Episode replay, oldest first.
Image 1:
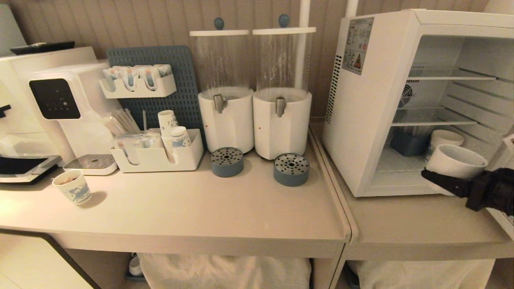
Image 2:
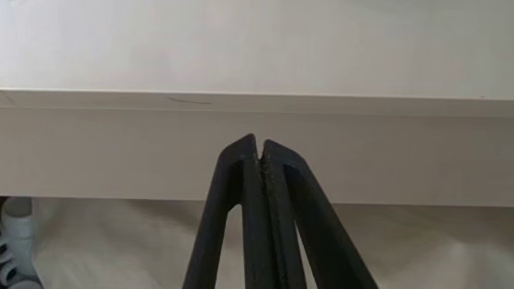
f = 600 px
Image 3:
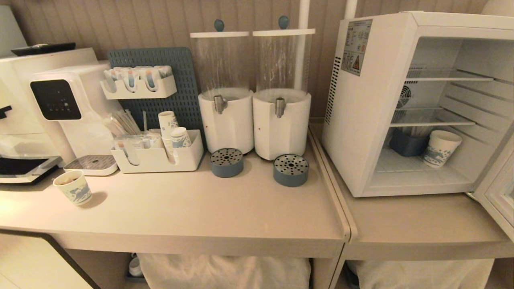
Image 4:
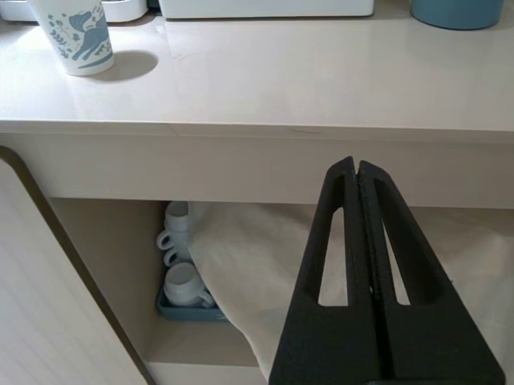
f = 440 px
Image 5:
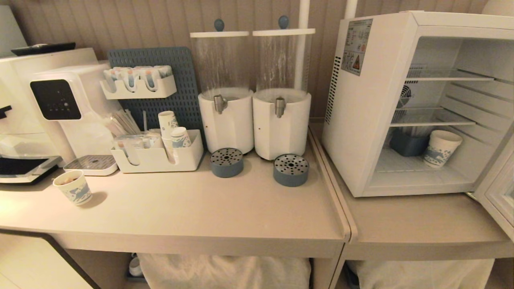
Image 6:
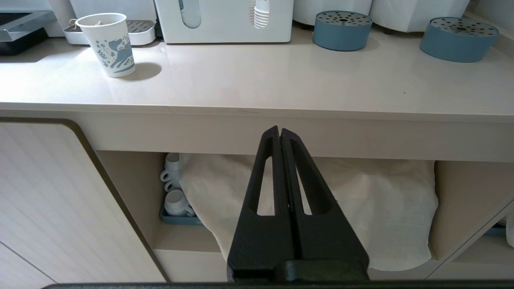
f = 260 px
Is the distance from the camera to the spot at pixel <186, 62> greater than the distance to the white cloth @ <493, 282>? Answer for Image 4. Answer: No
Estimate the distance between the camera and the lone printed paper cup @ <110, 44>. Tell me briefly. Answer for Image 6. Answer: About 16.3 inches.
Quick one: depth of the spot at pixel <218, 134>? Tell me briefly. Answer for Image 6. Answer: 16.8 inches, roughly.
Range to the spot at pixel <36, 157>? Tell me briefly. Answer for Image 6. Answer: The depth is 18.6 inches.
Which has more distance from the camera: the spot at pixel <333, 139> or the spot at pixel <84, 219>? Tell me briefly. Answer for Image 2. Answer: The more distant is the spot at pixel <84, 219>.
